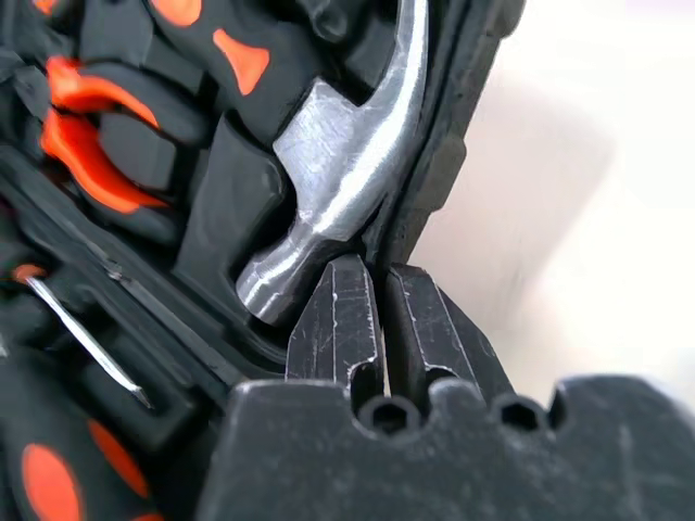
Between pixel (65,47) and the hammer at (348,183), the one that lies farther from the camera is pixel (65,47).
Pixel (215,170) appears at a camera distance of 0.100 m.
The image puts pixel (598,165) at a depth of 0.166 m.
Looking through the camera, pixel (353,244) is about 0.090 m away.
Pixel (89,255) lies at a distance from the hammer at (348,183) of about 0.089 m.
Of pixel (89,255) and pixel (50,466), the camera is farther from pixel (89,255).
